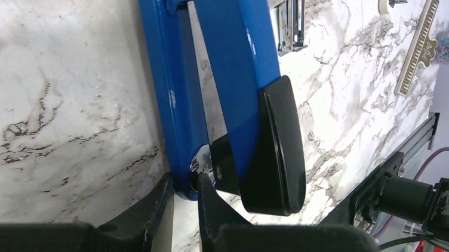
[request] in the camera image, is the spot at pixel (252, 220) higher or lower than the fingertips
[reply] In the camera image, the spot at pixel (252, 220) appears lower than the fingertips.
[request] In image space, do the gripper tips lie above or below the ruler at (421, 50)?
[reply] The gripper tips appear below the ruler at (421, 50) in the image.
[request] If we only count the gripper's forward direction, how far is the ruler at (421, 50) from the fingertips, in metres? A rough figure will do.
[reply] Approx. 0.27 metres.
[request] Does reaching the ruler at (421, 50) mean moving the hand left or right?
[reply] Right, as far as I can tell.
